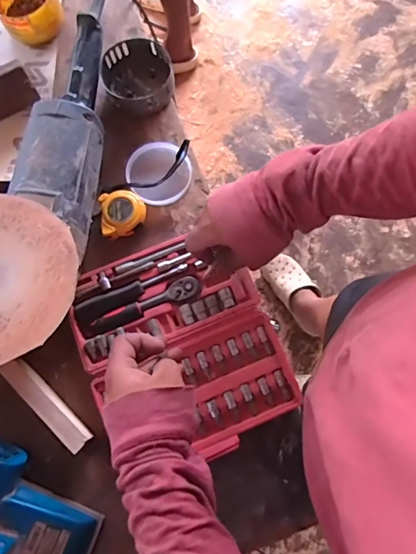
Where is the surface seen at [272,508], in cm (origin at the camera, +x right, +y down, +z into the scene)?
(7.8, 27.5, 53.8)

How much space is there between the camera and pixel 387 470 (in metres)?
0.266

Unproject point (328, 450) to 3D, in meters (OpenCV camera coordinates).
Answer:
(0.095, 0.136, 0.352)

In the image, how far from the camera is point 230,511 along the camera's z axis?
540 mm

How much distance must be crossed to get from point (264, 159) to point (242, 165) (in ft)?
0.262

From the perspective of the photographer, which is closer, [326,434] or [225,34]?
[326,434]

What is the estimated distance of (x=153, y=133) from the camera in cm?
64.0

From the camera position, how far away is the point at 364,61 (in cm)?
151.7

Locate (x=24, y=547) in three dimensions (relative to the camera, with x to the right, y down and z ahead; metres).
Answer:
(-0.196, 0.288, 0.491)

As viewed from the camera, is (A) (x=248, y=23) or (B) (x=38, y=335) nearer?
(B) (x=38, y=335)

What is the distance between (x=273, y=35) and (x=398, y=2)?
1.598 feet

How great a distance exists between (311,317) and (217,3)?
1209 millimetres

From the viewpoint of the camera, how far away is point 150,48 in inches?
25.05

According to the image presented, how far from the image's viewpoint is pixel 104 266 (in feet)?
1.893

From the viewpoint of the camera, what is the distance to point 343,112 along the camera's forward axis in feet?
4.872

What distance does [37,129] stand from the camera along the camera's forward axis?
1.782 ft

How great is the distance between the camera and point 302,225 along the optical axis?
46.5cm

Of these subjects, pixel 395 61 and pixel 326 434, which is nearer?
pixel 326 434

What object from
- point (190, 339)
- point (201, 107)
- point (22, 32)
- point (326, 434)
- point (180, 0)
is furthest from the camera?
point (201, 107)

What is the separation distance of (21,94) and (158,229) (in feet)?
0.919

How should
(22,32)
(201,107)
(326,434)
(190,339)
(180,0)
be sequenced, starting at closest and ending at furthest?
(326,434) < (190,339) < (22,32) < (180,0) < (201,107)

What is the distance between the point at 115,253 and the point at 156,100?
0.772 feet

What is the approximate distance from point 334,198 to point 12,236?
0.331 m
